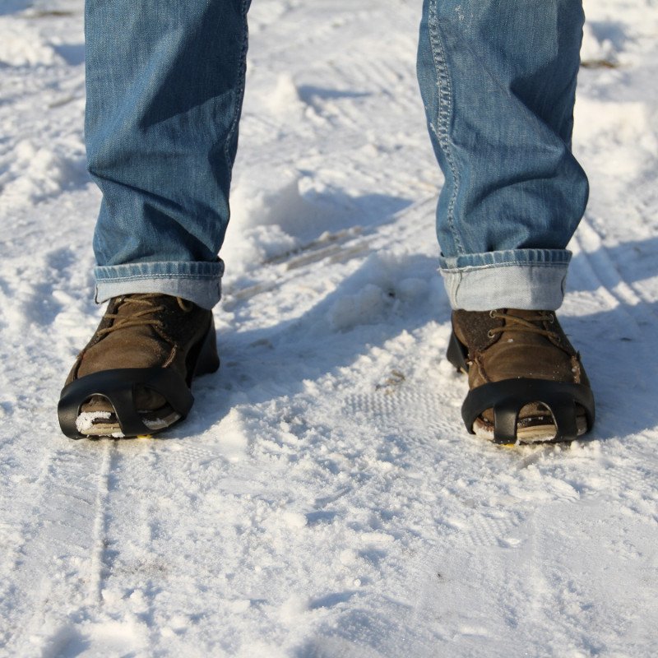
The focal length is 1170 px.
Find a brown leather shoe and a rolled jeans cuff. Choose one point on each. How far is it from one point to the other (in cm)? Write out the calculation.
Brown leather shoe: at (138, 368), depth ≈ 102.8 cm
Rolled jeans cuff: at (506, 279), depth ≈ 104.3 cm
Offset across the image ≈ 33.6 cm
Depth offset = 104.3 - 102.8 = 1.5 cm
Straight-line distance = √(offset across the image² + depth offset²) = √(33.6² + 1.5²) = 33.6 cm
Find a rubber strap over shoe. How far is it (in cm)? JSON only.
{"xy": [122, 396], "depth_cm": 100.2}
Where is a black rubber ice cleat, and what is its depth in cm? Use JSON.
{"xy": [524, 396], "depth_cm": 99.9}
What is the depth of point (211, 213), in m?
1.065
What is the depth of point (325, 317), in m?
1.269
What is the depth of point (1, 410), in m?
1.079
